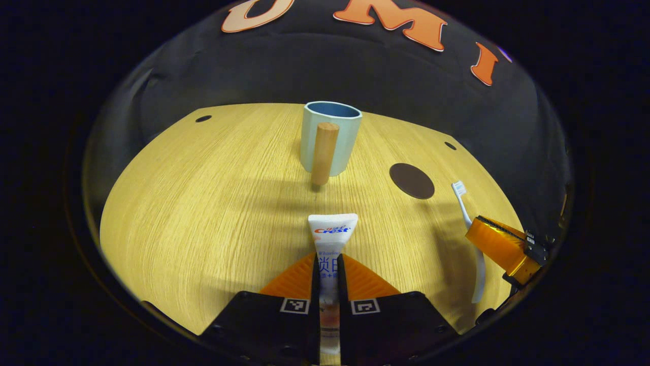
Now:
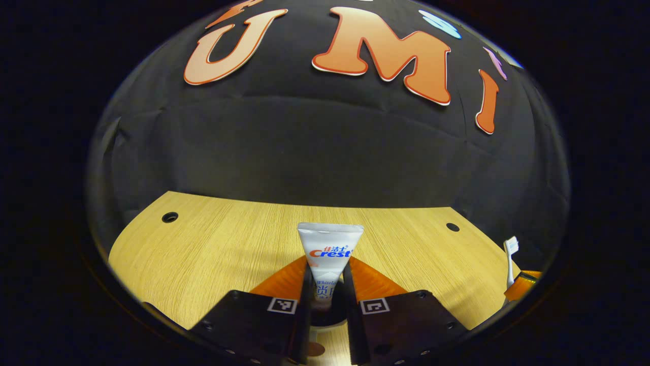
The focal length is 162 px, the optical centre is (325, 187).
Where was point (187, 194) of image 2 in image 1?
[216, 107]
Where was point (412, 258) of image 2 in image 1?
[408, 149]
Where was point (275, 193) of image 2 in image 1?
[298, 99]
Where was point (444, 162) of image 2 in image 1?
[441, 92]
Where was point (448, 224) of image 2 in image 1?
[446, 143]
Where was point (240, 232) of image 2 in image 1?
[268, 121]
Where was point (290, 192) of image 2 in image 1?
[310, 98]
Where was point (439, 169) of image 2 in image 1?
[437, 96]
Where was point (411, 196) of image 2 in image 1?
[412, 114]
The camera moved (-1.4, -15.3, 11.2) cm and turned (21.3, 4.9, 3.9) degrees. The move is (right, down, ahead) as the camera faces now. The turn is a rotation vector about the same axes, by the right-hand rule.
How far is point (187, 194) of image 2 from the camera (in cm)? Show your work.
In image 1: (216, 107)
Lens distortion: too large to triangulate
Depth ≈ 41.0 cm
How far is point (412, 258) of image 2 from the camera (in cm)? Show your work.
In image 1: (408, 149)
Lens distortion: too large to triangulate
Depth ≈ 28.1 cm
